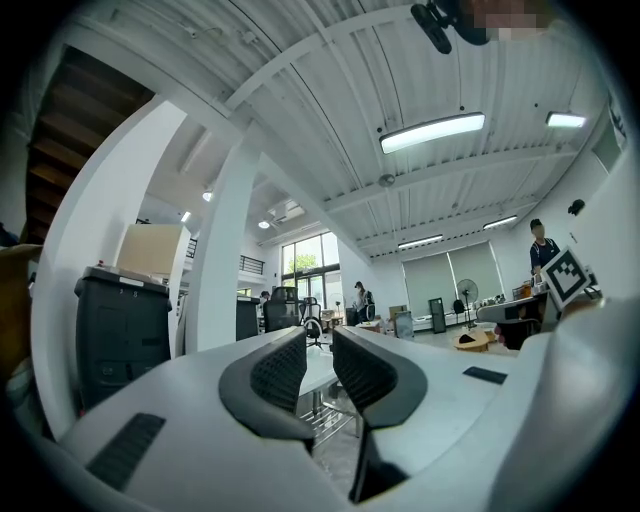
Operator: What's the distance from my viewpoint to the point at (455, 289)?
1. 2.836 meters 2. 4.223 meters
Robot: 2. 4.223 meters
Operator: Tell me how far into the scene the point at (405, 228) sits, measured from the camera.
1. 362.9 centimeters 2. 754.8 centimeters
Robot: 1. 362.9 centimeters
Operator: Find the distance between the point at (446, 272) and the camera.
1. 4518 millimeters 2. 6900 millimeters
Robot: 1. 4518 millimeters
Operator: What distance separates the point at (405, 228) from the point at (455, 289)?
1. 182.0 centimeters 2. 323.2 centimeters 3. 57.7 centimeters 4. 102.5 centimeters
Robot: 2. 323.2 centimeters
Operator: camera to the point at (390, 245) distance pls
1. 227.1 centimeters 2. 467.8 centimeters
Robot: 2. 467.8 centimeters
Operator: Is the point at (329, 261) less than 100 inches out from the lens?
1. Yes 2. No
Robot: 2. No
